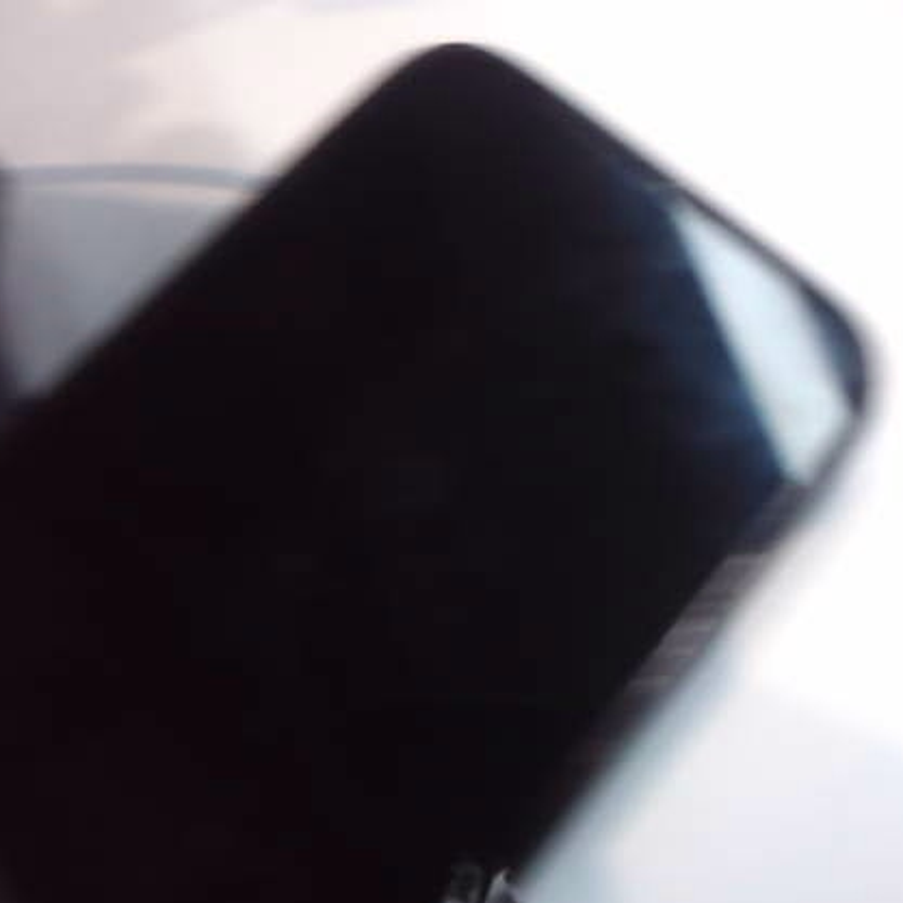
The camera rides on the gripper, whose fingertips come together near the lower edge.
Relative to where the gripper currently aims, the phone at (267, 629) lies 0.028 m left and 0.008 m up.
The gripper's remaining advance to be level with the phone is 0.032 m.
